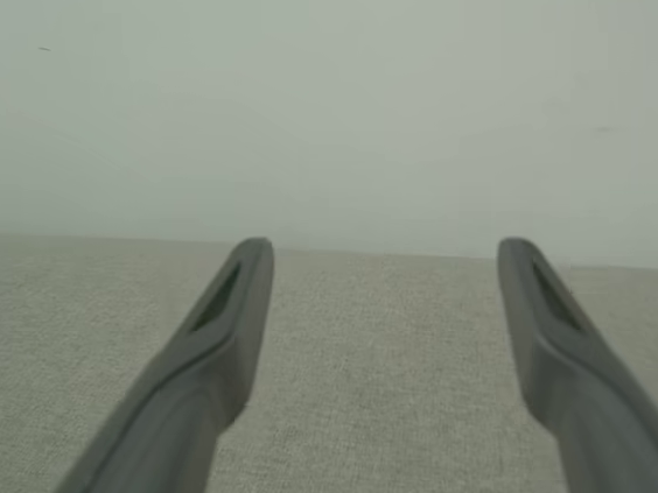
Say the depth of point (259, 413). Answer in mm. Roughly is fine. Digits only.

316

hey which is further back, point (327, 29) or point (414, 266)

point (327, 29)

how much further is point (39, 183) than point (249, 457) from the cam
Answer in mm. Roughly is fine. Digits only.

504

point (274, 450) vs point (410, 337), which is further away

point (410, 337)

